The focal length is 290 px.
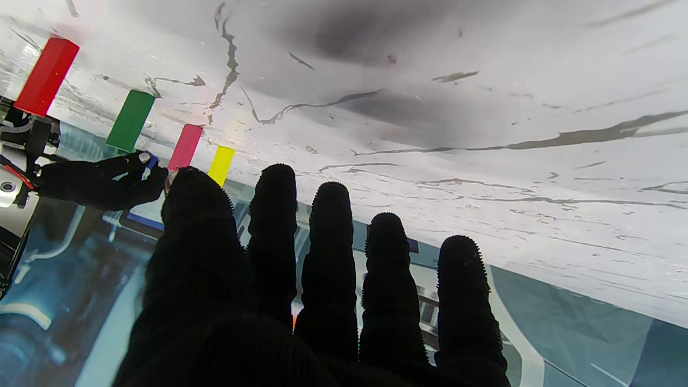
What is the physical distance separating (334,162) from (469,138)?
0.367ft

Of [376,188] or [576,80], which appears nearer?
[576,80]

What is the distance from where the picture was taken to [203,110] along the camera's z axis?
0.645 ft

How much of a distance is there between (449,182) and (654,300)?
29.4cm

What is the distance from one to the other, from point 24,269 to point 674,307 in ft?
4.98

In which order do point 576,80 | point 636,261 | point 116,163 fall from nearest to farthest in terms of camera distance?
1. point 576,80
2. point 636,261
3. point 116,163

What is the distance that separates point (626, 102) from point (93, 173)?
0.49 meters

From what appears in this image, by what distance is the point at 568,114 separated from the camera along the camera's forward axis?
0.249 feet

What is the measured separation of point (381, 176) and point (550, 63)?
0.448ft

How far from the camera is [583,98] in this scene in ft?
0.23

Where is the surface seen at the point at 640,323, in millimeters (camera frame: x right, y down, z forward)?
(568, 223, 532)

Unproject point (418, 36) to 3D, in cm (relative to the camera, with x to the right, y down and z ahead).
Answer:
(2.0, -3.9, 6.9)

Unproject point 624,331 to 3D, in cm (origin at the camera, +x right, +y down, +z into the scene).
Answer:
(54.2, 24.0, 53.8)

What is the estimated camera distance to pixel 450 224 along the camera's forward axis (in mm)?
279

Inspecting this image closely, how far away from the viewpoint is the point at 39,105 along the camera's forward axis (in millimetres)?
153

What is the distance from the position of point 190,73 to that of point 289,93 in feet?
0.18

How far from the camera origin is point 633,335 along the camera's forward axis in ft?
1.74

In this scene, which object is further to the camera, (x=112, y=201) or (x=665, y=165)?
(x=112, y=201)

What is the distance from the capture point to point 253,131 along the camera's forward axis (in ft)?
0.66

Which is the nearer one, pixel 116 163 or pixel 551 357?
pixel 116 163

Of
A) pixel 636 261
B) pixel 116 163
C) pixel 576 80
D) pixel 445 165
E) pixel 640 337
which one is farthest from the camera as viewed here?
pixel 640 337

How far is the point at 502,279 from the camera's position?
0.63m

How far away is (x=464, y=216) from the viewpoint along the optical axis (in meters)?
0.23
